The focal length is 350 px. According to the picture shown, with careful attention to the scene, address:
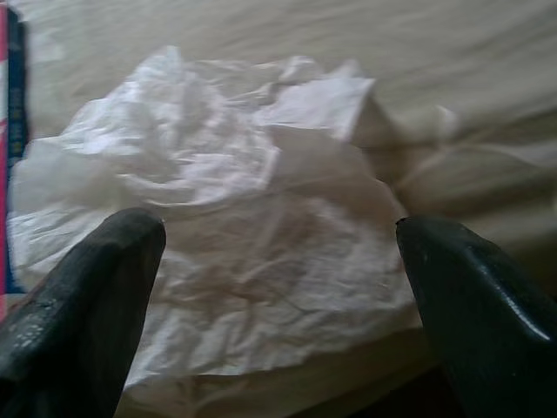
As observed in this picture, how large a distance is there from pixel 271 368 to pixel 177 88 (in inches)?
5.50

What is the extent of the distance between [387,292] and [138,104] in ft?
0.470

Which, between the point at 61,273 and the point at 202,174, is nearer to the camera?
the point at 61,273

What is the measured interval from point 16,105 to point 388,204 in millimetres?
210

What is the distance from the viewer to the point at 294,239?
0.155 meters

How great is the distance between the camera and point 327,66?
18.5 centimetres

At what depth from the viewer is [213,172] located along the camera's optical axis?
0.149 m

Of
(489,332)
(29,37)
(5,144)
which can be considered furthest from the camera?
(29,37)

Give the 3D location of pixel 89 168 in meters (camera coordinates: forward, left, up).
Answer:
(0.154, 0.083, 0.016)

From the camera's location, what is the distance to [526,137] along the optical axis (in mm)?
158

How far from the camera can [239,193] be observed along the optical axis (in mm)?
147

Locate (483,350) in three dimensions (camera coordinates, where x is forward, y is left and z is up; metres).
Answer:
(0.064, -0.038, -0.027)

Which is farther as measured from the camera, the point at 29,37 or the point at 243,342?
the point at 29,37

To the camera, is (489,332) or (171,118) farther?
(171,118)

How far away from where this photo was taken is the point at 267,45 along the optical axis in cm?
19.8

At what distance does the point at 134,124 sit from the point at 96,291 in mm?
117

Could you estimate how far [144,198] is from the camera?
14.9cm

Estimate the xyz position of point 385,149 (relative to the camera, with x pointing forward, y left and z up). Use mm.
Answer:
(164, -50, 26)

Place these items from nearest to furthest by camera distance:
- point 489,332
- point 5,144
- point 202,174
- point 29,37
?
point 489,332
point 202,174
point 5,144
point 29,37

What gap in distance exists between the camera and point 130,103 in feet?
0.552

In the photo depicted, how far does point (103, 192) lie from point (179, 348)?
7.6 centimetres

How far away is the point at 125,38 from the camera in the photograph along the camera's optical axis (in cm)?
21.7

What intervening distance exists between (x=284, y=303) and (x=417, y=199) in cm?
7.5
